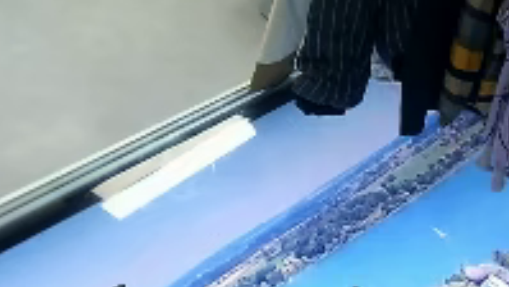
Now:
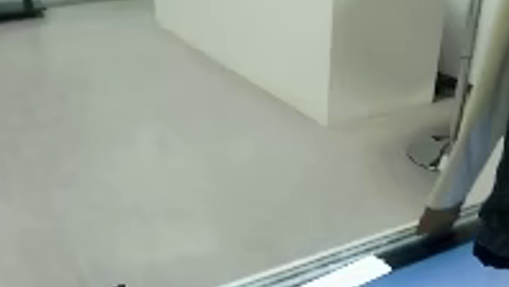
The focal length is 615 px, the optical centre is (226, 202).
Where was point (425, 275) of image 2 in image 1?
[258, 132]
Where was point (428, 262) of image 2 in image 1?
[261, 119]
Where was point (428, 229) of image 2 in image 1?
[262, 85]
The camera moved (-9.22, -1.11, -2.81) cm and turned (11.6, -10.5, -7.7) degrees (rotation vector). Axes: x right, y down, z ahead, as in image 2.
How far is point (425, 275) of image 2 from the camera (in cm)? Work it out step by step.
Match in image 1: (258, 132)
Lens distortion: small
Without the rotation = (258, 132) rotated by (-11.6, 10.5, 7.7) degrees = (374, 270)
Parallax in x = 374 - 425 = -51 px
Pixels from centre = 374 - 226 = 148 px
Depth = (focal length * move right - pixels from centre * move ahead) / parallax = (615 * (-9.22) - 148 * (-2.81)) / (-51) = (-5670.3 - (-415.88)) / (-51) = -5254.42 / (-51) = 103.0 cm
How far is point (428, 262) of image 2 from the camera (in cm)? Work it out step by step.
Match in image 1: (261, 119)
Lens distortion: small
Without the rotation = (261, 119) rotated by (-11.6, 10.5, 7.7) degrees = (379, 257)
Parallax in x = 379 - 428 = -49 px
Pixels from centre = 379 - 226 = 153 px
Depth = (focal length * move right - pixels from centre * move ahead) / parallax = (615 * (-9.22) - 153 * (-2.81)) / (-49) = (-5670.3 - (-429.93)) / (-49) = -5240.37 / (-49) = 106.9 cm
